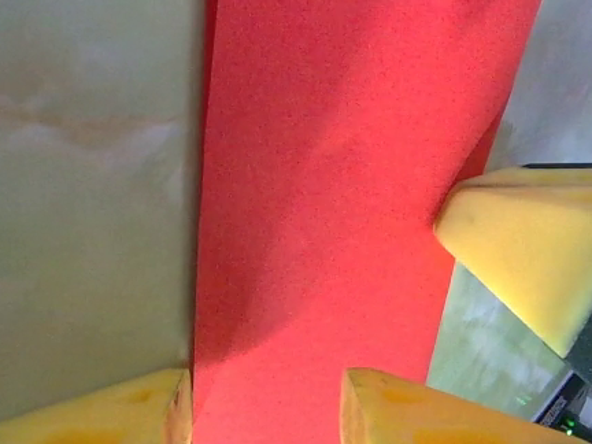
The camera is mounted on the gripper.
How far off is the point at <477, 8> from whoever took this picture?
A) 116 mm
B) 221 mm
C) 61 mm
A) 116 mm
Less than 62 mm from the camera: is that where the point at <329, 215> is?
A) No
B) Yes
A) No
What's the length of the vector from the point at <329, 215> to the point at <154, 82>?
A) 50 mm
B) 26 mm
A) 50 mm
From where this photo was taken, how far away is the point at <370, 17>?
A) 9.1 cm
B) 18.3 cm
A) 9.1 cm
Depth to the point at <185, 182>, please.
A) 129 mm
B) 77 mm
B) 77 mm
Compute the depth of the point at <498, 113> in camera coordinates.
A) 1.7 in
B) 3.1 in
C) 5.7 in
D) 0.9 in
C) 5.7 in
